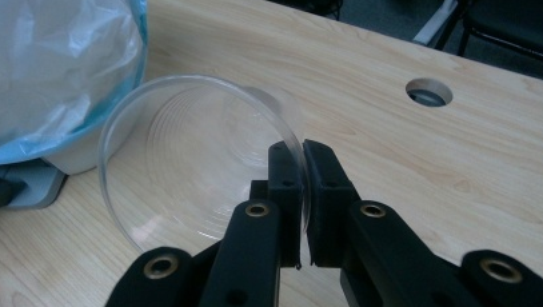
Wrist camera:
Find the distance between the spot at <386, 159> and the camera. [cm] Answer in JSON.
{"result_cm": 28}
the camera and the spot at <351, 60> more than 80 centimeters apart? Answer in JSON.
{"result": false}
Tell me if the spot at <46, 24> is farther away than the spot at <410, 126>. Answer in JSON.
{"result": false}
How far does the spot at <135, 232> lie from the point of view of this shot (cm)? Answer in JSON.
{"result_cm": 16}
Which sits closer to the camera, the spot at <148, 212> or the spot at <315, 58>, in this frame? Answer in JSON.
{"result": "spot at <148, 212>"}
